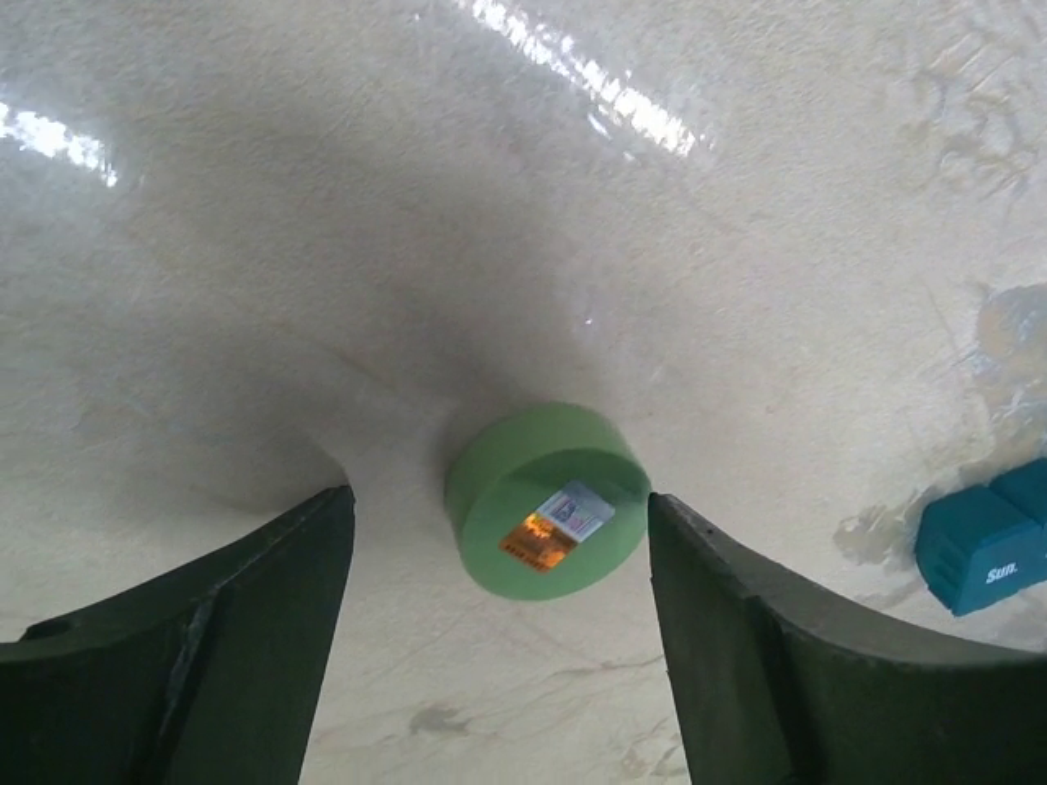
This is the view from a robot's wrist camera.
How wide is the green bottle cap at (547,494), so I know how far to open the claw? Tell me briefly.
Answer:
Around 4.5 cm across.
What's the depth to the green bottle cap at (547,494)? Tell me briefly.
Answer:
Around 14.6 cm.
